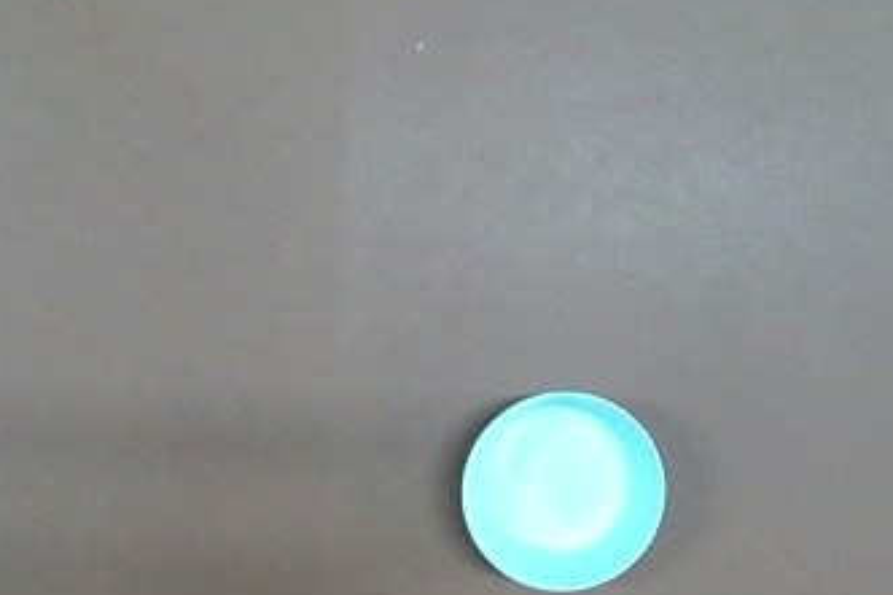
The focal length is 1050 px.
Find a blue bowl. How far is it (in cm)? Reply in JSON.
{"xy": [566, 469], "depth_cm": 64.7}
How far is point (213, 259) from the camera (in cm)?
64.3
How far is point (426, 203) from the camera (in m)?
0.634
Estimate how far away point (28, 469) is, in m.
0.666
